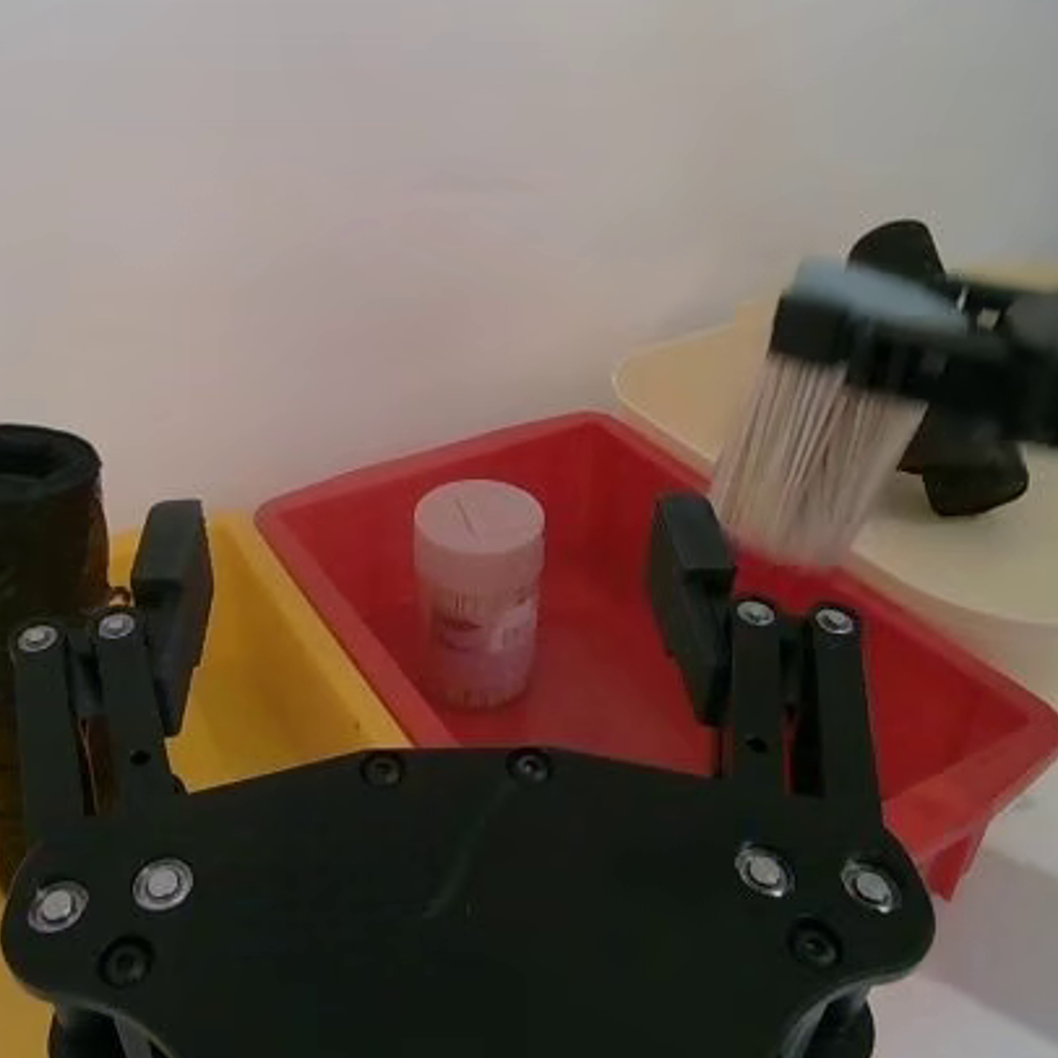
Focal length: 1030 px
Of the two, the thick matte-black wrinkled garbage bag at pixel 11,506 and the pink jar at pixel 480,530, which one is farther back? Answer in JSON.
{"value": "pink jar"}
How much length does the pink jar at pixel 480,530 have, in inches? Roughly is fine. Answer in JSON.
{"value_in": 4}
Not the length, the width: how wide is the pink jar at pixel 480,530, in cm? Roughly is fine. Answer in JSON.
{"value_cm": 5}
